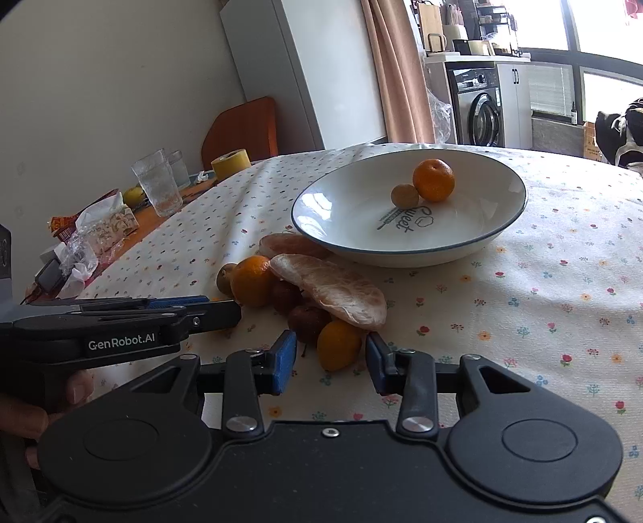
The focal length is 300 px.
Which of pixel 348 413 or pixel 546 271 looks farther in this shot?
pixel 546 271

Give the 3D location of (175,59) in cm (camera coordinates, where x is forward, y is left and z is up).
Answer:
(99.7, 71.6, 94.8)

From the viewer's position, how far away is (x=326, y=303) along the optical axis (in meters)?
0.169

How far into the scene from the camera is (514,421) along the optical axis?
5.0 cm

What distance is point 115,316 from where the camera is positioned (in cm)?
11.4

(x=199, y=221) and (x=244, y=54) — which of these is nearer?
(x=199, y=221)

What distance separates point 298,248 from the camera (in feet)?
0.821

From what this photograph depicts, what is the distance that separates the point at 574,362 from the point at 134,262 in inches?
19.22

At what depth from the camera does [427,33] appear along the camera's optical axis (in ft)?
3.963

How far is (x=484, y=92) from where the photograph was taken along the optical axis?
4.720 feet

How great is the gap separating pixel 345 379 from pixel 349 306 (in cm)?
4.1

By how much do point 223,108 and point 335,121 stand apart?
0.622 meters

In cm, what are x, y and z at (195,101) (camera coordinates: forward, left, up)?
(114.5, 63.3, 76.6)

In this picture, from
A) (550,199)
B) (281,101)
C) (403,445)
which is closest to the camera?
(403,445)

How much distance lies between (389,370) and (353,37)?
1.243 m

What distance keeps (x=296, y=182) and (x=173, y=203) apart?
0.271 meters

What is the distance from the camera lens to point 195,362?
8.6 centimetres

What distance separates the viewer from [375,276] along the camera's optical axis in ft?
0.724

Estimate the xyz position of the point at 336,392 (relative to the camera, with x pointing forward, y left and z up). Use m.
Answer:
(0.151, -0.003, -0.068)

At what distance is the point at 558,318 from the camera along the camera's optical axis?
5.55 inches

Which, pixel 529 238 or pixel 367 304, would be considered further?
pixel 529 238

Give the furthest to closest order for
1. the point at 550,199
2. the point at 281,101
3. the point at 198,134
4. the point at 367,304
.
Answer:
the point at 198,134, the point at 281,101, the point at 550,199, the point at 367,304

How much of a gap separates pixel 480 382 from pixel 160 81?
1507 mm
